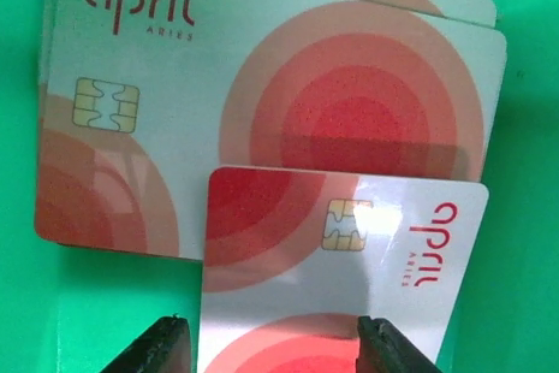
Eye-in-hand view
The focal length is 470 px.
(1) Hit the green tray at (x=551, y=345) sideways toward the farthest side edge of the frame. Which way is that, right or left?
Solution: Left
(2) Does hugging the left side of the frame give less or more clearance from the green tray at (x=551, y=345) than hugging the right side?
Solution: More
